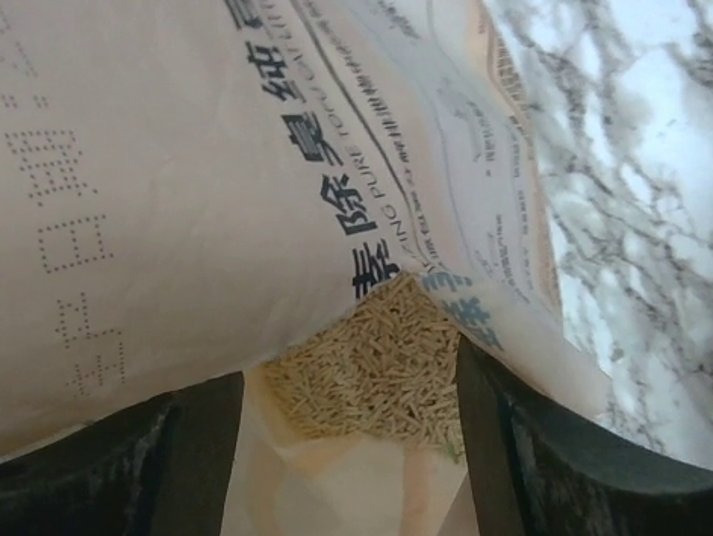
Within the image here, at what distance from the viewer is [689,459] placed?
30.1 cm

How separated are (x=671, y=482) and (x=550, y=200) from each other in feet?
0.816

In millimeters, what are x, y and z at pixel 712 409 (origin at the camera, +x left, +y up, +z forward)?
(-183, -73, 298)

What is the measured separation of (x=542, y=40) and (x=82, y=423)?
0.273 m

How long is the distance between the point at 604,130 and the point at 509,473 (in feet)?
0.798

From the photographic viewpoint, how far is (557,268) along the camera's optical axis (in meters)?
0.298

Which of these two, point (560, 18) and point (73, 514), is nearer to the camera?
point (73, 514)

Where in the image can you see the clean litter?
(371, 367)

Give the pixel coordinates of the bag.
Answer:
(112, 199)

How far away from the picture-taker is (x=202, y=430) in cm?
11.1

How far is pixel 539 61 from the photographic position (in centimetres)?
29.0

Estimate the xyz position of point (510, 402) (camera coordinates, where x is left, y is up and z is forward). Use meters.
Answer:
(-0.026, -0.023, 0.099)

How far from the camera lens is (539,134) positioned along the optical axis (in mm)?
293

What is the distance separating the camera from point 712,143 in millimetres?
287

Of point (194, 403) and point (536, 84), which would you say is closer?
point (194, 403)

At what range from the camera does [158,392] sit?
10.3 cm

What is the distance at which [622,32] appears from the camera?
286mm

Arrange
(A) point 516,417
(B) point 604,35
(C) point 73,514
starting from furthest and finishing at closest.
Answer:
(B) point 604,35
(A) point 516,417
(C) point 73,514
